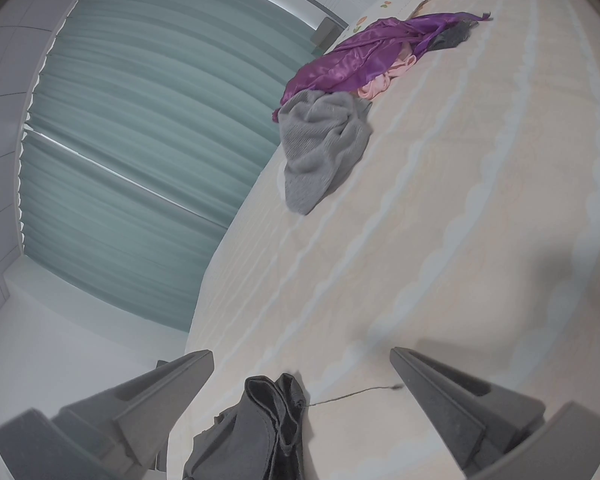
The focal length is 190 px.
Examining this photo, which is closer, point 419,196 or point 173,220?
point 419,196

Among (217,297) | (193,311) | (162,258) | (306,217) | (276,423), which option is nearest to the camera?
(276,423)

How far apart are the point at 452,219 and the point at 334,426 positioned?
170 millimetres

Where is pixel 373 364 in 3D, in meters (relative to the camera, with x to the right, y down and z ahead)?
(0.051, 0.084, 0.112)

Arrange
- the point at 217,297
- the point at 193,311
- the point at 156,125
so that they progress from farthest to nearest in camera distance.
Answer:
1. the point at 193,311
2. the point at 156,125
3. the point at 217,297

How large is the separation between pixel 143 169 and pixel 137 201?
0.917 feet

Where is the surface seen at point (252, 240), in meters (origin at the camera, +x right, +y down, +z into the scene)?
(-0.132, 0.001, 0.534)

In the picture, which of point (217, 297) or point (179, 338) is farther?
point (179, 338)

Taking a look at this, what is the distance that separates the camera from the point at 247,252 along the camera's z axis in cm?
52.1

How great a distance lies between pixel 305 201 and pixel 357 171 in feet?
0.29

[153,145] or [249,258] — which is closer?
[249,258]

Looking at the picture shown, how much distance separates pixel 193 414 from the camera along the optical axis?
13.54 inches

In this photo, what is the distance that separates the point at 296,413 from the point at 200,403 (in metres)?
0.39

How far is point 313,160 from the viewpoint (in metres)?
0.26

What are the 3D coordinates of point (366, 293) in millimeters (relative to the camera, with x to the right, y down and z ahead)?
(54, 42, 148)

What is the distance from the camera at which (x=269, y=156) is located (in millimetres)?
1414

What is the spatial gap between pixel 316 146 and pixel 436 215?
194 mm

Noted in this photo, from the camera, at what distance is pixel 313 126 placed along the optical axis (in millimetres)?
254

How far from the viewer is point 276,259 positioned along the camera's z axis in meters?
0.33

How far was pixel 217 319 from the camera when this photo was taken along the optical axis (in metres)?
0.49

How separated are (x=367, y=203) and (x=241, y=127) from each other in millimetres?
1407

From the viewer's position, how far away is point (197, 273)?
1.76m

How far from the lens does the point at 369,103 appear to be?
30.1 cm
